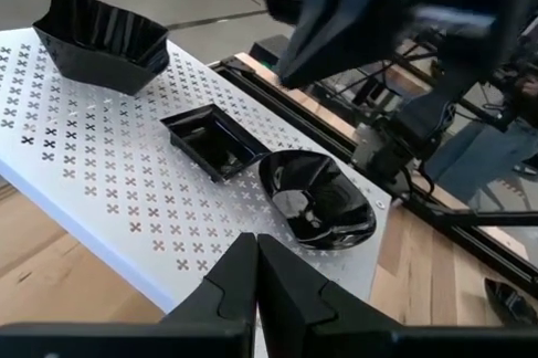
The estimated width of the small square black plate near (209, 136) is 60 mm.
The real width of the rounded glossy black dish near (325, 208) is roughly 81 mm.
